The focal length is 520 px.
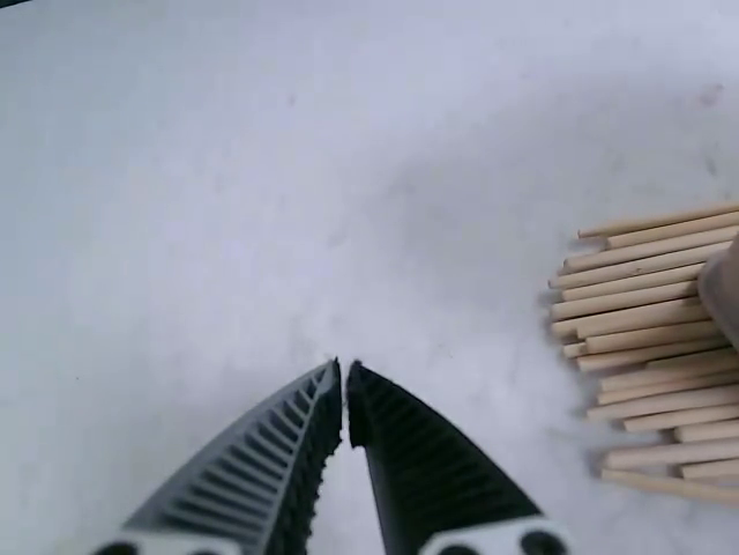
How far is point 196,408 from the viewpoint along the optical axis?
0.20 meters

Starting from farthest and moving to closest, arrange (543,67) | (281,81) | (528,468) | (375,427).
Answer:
(281,81)
(543,67)
(528,468)
(375,427)

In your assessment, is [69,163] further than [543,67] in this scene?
Yes

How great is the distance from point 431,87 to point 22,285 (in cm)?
21.9

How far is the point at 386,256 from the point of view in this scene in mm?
215

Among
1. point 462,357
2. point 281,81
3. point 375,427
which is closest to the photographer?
point 375,427

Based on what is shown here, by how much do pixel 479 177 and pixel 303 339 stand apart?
101 millimetres

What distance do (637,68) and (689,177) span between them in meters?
0.06

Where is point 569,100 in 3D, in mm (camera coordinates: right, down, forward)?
(89, -79, 233)

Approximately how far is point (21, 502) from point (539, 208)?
23.2 cm

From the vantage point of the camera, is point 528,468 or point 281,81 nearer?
point 528,468

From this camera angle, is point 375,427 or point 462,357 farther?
point 462,357

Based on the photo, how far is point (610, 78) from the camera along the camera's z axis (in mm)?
234

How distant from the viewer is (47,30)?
1.171 feet

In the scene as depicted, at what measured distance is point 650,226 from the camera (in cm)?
19.2

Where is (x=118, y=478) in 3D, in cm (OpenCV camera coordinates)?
(-9.4, 7.4, 19.5)

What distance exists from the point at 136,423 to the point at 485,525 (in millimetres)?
166

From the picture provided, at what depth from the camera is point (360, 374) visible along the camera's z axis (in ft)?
0.42

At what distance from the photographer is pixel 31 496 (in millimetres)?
199

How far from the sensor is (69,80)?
32.2 centimetres

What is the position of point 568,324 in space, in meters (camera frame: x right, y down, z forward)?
(0.068, 0.016, 0.180)

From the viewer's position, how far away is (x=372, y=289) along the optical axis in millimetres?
209

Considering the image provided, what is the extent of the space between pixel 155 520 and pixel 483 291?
0.14m
